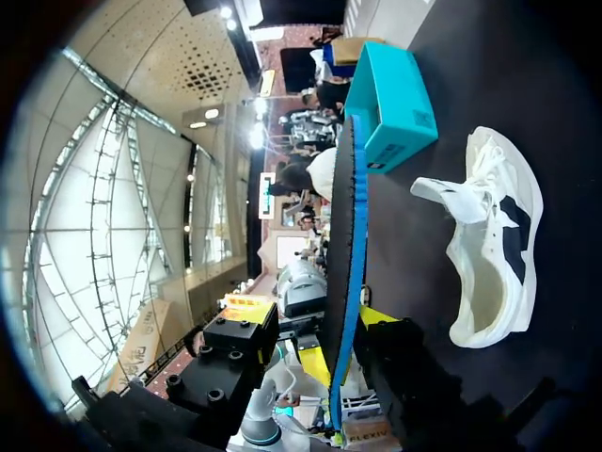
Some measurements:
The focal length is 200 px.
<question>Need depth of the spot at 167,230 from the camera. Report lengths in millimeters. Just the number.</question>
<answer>4422</answer>
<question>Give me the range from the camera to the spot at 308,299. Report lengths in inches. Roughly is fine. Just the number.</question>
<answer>9</answer>
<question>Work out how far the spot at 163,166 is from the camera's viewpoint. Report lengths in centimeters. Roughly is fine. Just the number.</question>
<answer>407</answer>
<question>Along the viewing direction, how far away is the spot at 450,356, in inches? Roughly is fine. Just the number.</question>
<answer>11</answer>
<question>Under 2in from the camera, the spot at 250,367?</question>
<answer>no</answer>
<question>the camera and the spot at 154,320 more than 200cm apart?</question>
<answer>yes</answer>
